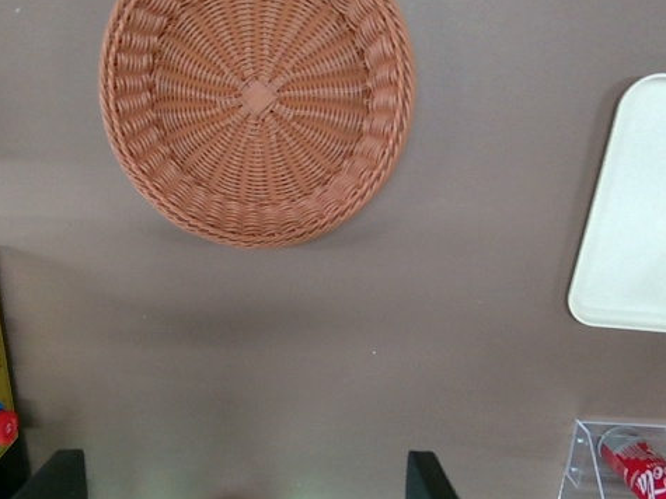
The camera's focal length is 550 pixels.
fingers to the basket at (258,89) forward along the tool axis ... 411 mm
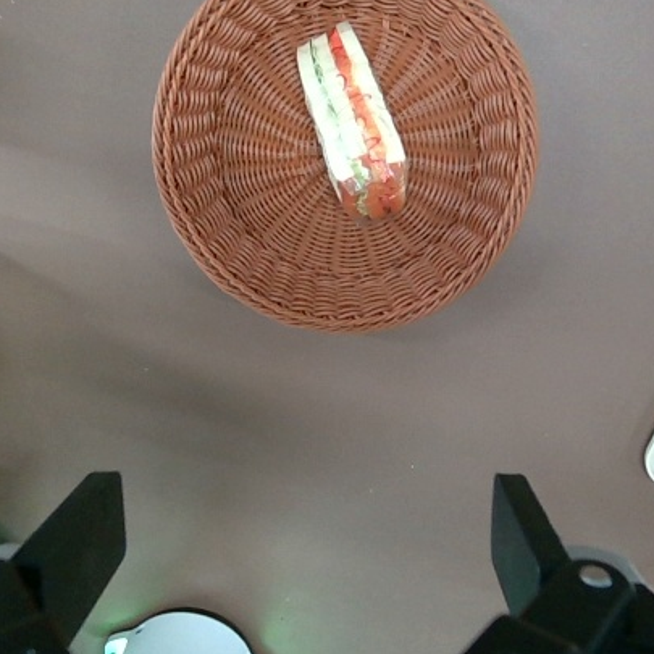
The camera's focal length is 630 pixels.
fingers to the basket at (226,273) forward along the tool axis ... 348 mm
